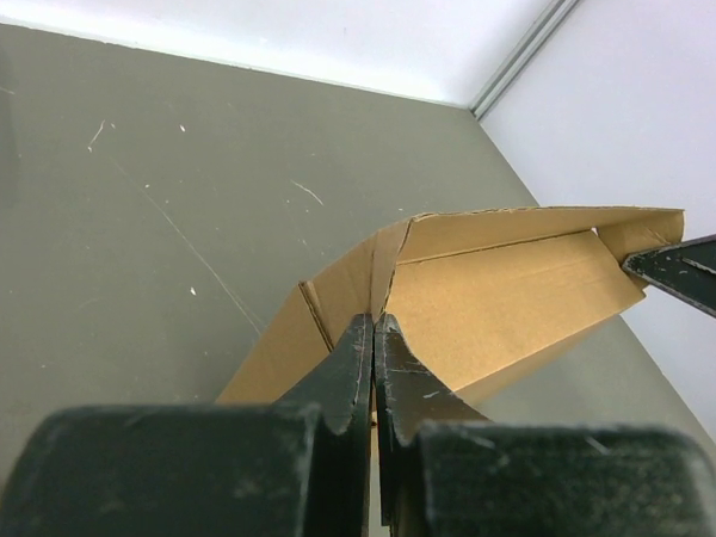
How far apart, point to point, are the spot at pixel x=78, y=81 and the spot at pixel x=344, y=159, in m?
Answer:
Just about 0.275 meters.
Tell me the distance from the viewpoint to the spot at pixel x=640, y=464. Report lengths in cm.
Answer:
About 3.1 centimeters.
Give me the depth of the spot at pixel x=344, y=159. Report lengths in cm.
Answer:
That's 55.8 centimeters.
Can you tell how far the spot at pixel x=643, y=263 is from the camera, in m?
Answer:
The spot at pixel x=643, y=263 sits about 0.314 meters away.
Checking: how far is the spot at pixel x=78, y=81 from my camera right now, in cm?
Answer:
The spot at pixel x=78, y=81 sits about 42.6 centimeters away.
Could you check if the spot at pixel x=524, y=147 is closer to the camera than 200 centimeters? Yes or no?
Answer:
yes
